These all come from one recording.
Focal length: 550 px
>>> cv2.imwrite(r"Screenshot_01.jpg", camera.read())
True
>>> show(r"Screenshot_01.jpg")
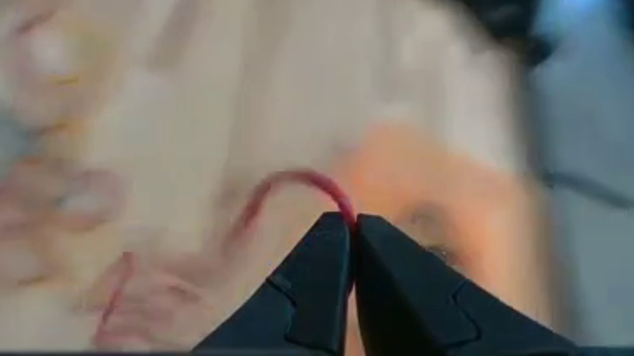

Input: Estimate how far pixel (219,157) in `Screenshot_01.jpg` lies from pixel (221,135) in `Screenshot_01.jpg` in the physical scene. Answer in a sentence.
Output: The real-world distance between pixel (221,135) in `Screenshot_01.jpg` and pixel (219,157) in `Screenshot_01.jpg` is approximately 2.0 centimeters.
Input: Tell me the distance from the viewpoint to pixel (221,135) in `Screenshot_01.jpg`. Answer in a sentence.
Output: The estimated depth of pixel (221,135) in `Screenshot_01.jpg` from the camera is 43.4 centimeters.
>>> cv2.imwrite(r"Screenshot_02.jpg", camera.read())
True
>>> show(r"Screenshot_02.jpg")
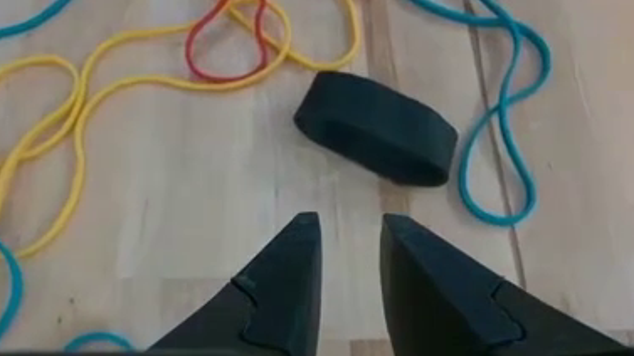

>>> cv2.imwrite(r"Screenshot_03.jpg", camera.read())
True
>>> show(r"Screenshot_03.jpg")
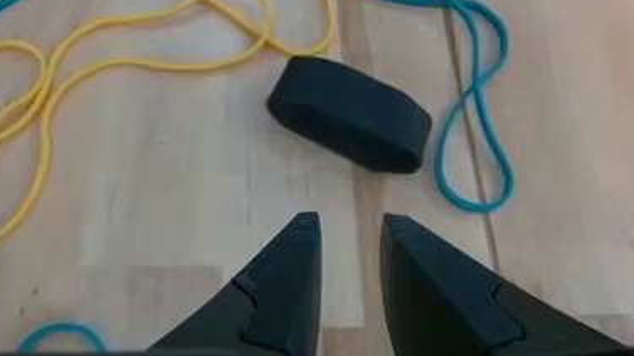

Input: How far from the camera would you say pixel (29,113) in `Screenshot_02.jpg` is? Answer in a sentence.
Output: Relative to the camera, pixel (29,113) in `Screenshot_02.jpg` sits at a depth of 19.4 centimeters.
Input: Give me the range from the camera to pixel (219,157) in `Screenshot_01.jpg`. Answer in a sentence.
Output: The camera sees pixel (219,157) in `Screenshot_01.jpg` at a depth of 42.5 centimeters.
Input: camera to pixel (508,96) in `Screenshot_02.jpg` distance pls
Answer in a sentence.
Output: From where the picture was taken, pixel (508,96) in `Screenshot_02.jpg` is about 21.1 centimeters away.
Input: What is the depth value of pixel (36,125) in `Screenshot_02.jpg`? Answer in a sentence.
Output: The estimated depth of pixel (36,125) in `Screenshot_02.jpg` from the camera is 19.1 centimeters.
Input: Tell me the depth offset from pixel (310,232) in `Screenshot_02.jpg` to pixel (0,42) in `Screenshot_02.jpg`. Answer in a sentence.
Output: Pixel (0,42) in `Screenshot_02.jpg` sits deeper in the scene than pixel (310,232) in `Screenshot_02.jpg`, by 11.1 centimeters.
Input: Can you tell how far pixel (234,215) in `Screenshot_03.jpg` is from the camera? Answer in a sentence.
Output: Measured from the camera, pixel (234,215) in `Screenshot_03.jpg` is 17.9 centimeters away.
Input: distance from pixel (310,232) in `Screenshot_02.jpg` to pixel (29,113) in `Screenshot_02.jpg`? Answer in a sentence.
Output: The distance from pixel (310,232) in `Screenshot_02.jpg` to pixel (29,113) in `Screenshot_02.jpg` is 14.7 centimeters.
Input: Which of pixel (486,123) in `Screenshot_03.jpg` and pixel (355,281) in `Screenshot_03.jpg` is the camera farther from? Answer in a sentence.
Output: Comparing how far pixel (486,123) in `Screenshot_03.jpg` and pixel (355,281) in `Screenshot_03.jpg` are from the camera, the farther is pixel (486,123) in `Screenshot_03.jpg`.
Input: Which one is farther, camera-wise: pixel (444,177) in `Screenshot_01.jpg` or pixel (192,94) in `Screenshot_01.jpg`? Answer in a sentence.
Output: Ranking pixel (444,177) in `Screenshot_01.jpg` and pixel (192,94) in `Screenshot_01.jpg` by depth, the farther comes out as pixel (444,177) in `Screenshot_01.jpg`.
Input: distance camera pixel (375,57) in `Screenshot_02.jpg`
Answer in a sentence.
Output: Judging by eye, pixel (375,57) in `Screenshot_02.jpg` is 21.4 centimeters from the camera.
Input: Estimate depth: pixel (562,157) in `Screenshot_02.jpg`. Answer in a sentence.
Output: From the lens, pixel (562,157) in `Screenshot_02.jpg` is about 20.2 centimeters away.
